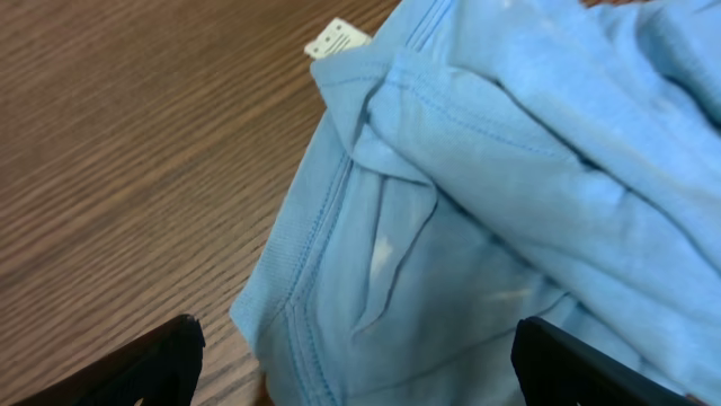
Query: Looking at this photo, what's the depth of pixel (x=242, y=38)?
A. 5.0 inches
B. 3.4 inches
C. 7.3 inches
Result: C
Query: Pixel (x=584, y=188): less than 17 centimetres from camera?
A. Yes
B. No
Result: A
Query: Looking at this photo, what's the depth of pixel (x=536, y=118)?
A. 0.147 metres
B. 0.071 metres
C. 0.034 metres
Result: A
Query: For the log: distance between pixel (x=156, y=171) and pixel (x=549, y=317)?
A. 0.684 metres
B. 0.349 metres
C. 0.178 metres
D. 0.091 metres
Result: C
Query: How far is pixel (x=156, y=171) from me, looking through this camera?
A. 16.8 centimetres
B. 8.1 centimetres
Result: A
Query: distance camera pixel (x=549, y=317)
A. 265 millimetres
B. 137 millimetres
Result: B
